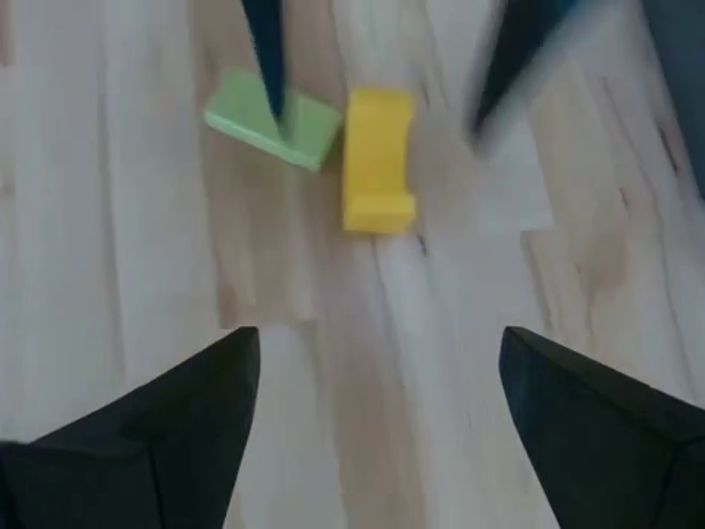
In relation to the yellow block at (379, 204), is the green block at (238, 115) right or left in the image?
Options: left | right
left
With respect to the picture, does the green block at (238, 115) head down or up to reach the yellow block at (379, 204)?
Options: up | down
down
